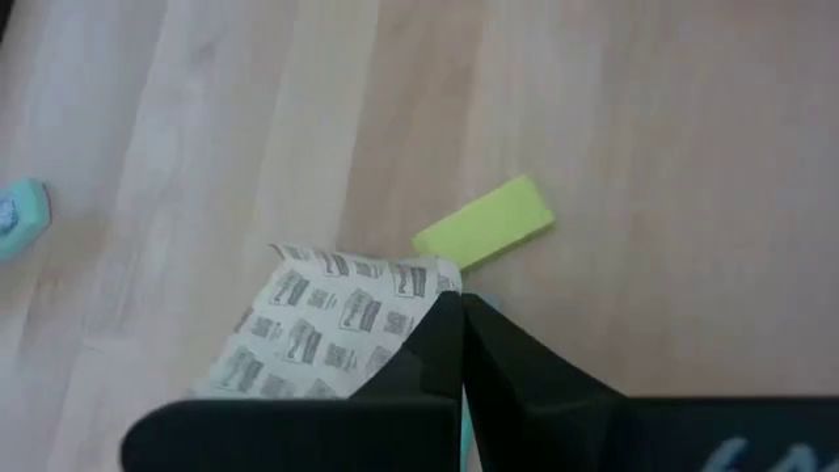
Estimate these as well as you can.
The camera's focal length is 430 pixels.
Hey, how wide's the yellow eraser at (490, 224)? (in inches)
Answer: Approx. 0.8 in.
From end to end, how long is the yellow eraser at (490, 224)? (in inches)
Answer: Approx. 1.6 in.
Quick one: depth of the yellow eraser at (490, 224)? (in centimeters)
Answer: Approx. 14.3 cm.
